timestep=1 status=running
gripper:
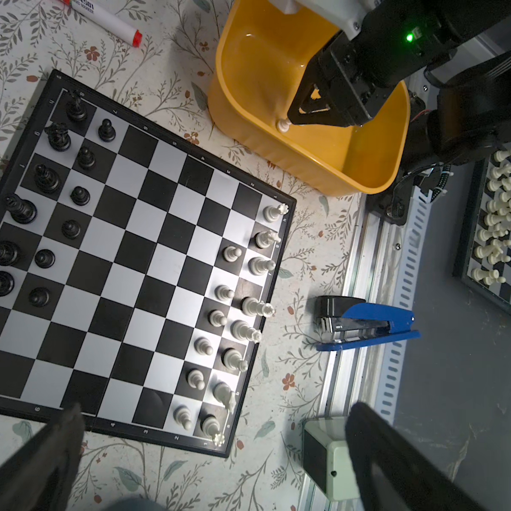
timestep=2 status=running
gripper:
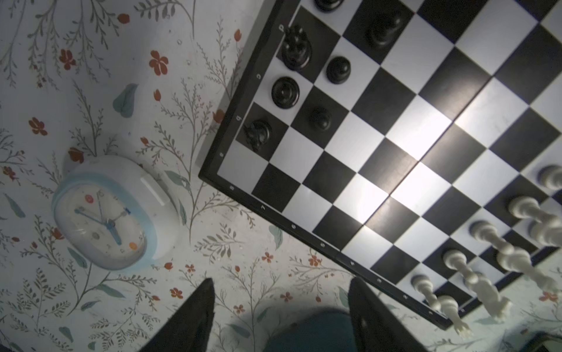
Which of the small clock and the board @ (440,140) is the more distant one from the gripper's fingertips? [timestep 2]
the small clock
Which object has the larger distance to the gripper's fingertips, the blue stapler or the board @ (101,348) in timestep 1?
the blue stapler
